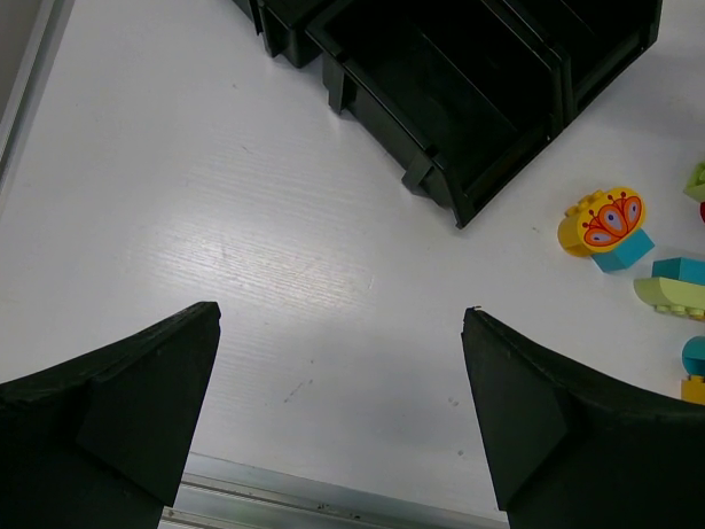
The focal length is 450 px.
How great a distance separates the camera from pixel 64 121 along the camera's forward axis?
1.217 feet

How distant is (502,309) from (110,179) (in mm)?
340

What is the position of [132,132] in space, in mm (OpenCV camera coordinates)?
(-183, -109, 373)

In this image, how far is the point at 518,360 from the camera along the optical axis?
96mm

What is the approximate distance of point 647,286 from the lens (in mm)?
367

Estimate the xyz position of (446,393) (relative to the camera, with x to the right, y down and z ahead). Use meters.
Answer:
(0.076, 0.104, 0.363)

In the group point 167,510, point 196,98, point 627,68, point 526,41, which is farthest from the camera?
point 627,68

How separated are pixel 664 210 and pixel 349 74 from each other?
302 millimetres

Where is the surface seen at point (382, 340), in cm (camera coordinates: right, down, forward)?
(2.4, 6.1, 36.5)

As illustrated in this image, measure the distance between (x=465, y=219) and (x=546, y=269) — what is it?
9.1cm

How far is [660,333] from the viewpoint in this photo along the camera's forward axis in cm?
37.8

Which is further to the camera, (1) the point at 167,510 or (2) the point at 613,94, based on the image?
(2) the point at 613,94

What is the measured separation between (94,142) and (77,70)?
0.214 ft

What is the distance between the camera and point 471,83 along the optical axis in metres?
0.392

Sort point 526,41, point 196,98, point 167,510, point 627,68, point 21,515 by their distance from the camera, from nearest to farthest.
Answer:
1. point 21,515
2. point 526,41
3. point 167,510
4. point 196,98
5. point 627,68

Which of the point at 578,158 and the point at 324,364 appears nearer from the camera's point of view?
the point at 324,364

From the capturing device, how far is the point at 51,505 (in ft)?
0.234

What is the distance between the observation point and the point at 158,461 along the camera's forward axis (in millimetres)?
107

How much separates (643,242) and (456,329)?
16.4cm

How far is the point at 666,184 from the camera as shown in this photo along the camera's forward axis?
394 mm

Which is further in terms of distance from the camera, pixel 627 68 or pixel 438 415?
pixel 627 68

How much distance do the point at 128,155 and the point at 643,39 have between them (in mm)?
438

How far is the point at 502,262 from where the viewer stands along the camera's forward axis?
0.378 metres
